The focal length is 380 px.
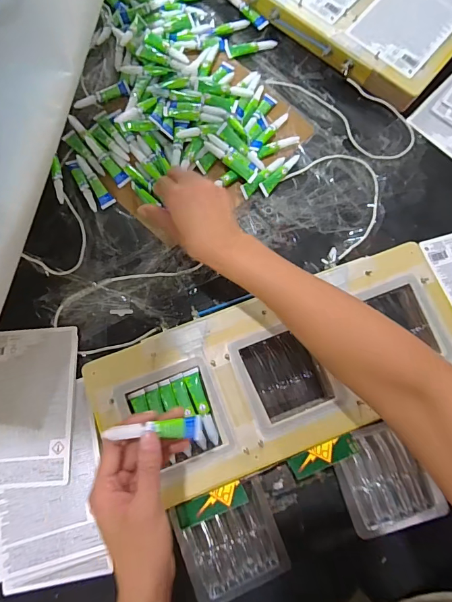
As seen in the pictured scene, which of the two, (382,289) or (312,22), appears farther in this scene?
(312,22)

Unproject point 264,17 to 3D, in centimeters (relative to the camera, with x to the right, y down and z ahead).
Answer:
(5.8, -43.4, 55.8)

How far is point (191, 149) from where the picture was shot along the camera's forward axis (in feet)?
1.60

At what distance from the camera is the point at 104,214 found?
1.586 ft

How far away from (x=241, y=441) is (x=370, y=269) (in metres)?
0.25

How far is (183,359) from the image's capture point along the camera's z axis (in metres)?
0.43

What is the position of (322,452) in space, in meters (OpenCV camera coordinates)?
(0.098, 0.157, 0.433)

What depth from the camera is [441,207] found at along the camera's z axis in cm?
54.9

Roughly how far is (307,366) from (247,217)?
0.20 m

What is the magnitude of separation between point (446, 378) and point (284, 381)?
0.17 metres

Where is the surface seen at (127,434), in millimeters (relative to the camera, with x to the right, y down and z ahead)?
(-82, 108, 316)

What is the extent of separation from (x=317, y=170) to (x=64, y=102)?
34.0cm

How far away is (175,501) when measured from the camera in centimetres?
40.6

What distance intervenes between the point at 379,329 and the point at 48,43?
1.321ft

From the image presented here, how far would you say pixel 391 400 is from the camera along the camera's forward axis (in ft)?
1.11

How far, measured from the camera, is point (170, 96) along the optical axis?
498 mm

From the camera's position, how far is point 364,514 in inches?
17.78

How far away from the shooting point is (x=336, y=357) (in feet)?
1.18

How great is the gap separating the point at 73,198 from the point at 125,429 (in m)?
0.32

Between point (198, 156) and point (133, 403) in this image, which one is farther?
point (198, 156)

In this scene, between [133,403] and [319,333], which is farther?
[133,403]

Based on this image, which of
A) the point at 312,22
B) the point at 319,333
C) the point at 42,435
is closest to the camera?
the point at 319,333

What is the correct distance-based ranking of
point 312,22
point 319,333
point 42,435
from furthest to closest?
point 312,22 > point 42,435 > point 319,333
